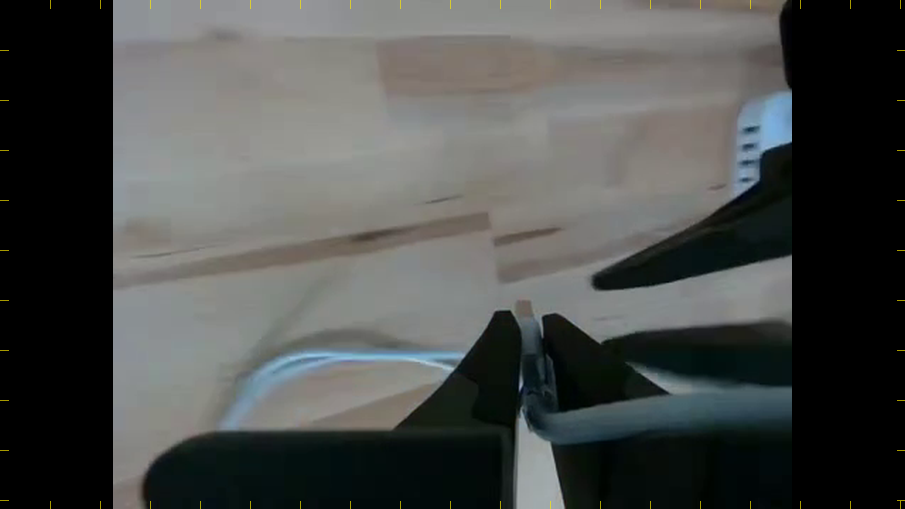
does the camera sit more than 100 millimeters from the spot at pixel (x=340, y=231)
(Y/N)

Y

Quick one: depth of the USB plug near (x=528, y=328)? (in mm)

~95 millimeters

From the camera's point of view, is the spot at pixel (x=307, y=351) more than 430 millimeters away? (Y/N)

N

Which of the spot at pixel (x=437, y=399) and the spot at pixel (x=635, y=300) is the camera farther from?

The spot at pixel (x=635, y=300)

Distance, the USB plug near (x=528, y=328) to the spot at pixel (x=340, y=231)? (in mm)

~149 millimeters

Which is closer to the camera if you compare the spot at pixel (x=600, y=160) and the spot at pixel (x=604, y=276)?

The spot at pixel (x=604, y=276)

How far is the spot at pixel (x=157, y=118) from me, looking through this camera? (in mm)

~195 millimeters

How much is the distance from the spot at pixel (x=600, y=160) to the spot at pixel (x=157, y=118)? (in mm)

~221 millimeters

